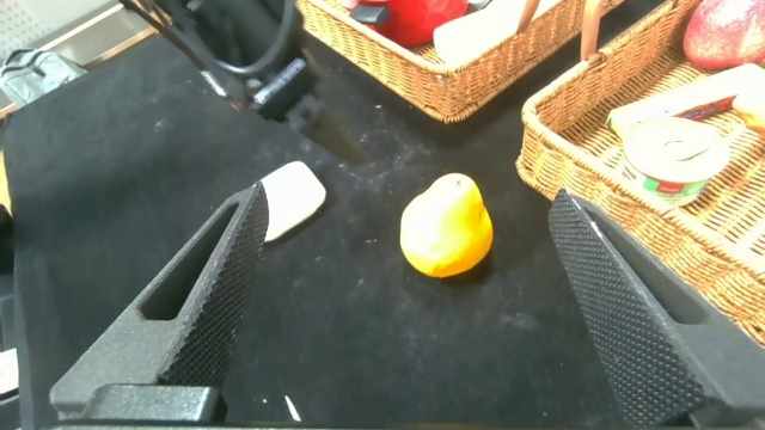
Is the breadth of the pear smaller than 4.3 inches?
Yes.

depth of the pear
Tell me briefly.
The camera is 11.0 inches from the pear.

